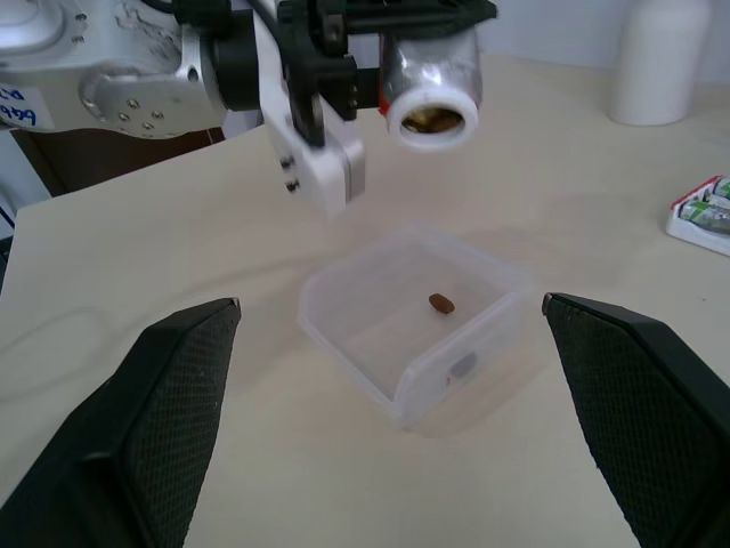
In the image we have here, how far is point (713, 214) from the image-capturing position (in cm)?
30.5

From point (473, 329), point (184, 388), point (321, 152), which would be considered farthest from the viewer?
point (473, 329)

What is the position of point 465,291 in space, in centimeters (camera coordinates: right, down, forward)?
(7.6, 1.3, 31.8)

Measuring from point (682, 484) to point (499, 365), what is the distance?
0.682ft

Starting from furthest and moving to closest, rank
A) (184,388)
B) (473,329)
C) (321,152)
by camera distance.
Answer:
1. (473,329)
2. (321,152)
3. (184,388)

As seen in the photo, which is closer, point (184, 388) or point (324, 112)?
point (184, 388)

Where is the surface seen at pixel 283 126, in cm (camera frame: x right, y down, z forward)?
(-3.0, -5.9, 18.0)

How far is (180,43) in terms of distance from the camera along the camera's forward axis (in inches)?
8.24

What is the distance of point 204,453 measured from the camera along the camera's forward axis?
78mm

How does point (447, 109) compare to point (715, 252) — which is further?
point (715, 252)

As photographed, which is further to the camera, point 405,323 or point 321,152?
point 405,323

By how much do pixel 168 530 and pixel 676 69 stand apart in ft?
1.882

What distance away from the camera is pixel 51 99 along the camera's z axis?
0.216m

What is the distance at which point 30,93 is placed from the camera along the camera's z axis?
21.2cm

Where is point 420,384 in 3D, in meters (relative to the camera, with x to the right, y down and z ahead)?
(0.032, 0.057, 0.229)

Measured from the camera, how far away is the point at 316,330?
298 millimetres

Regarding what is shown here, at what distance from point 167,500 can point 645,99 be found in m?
0.569

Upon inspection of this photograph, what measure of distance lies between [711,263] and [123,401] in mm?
369

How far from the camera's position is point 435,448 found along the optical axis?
230mm

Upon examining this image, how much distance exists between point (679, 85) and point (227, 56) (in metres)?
0.471

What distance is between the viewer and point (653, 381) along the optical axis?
6.6 centimetres

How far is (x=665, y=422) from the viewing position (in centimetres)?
6.4

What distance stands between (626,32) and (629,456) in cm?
54.6
